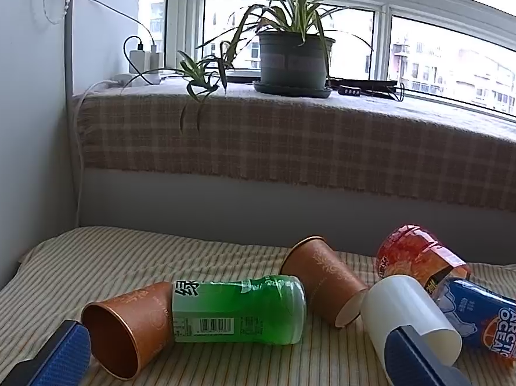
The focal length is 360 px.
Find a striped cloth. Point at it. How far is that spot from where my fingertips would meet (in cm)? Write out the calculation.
Where the fingertips would meet: at (233, 318), depth ~ 13.1 cm
Striped cloth: at (421, 150), depth ~ 50.6 cm
Forward = object depth - fingertip depth = 50.6 - 13.1 = 37.5 cm
Right of the fingertips ~ 29.8 cm
Down from the fingertips ~ -15.5 cm
Distance = sqrt(forward**2 + right**2 + down**2) = sqrt(37.5**2 + 29.8**2 + (-15.5)**2) = 50.3 cm
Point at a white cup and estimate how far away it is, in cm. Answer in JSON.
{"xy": [395, 302], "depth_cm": 29.1}
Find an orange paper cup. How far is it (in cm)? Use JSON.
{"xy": [127, 328], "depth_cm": 25.6}
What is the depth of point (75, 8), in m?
0.495
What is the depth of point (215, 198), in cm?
59.1
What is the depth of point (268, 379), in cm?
28.8
